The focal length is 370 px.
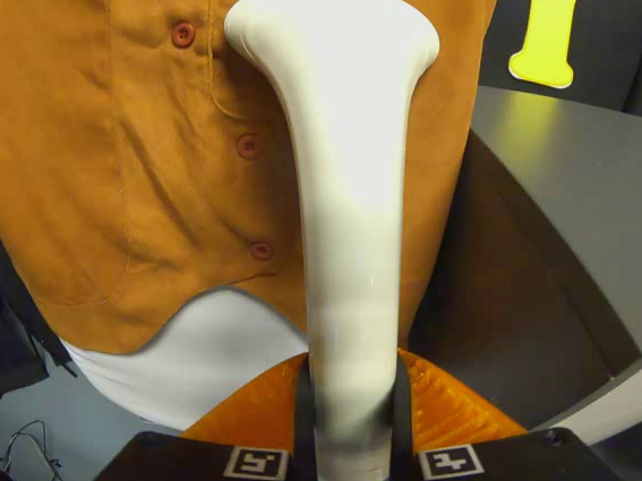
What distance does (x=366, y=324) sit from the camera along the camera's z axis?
11.9 cm

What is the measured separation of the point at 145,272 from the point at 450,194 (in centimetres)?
21.6

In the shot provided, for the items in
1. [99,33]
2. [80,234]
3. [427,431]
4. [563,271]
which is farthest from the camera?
[80,234]

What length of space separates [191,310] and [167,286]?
0.031m

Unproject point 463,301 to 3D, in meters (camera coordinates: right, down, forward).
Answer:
(0.084, 0.044, 0.209)

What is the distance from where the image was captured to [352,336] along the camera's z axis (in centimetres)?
11.8

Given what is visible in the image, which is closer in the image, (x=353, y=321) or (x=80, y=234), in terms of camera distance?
(x=353, y=321)

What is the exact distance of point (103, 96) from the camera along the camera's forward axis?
178 millimetres

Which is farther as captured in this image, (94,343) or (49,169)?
(94,343)

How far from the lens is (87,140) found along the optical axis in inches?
7.60

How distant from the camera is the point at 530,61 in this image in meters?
0.547

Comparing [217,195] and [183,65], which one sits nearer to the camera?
[183,65]

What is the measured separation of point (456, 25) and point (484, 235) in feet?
0.437

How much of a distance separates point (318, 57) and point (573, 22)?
2.416 ft

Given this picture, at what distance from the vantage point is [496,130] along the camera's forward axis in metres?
0.193

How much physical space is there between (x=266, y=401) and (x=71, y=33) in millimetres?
240

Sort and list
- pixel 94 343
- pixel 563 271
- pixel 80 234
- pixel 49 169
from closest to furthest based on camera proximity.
pixel 563 271 < pixel 49 169 < pixel 80 234 < pixel 94 343

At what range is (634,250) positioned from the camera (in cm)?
10.2

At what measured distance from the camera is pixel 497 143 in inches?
6.99

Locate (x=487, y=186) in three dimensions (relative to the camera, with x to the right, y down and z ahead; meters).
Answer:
(0.086, -0.031, 0.176)

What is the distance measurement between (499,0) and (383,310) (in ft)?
2.224

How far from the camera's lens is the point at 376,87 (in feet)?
0.392

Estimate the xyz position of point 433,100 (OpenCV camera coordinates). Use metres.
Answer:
(0.060, -0.087, 0.181)
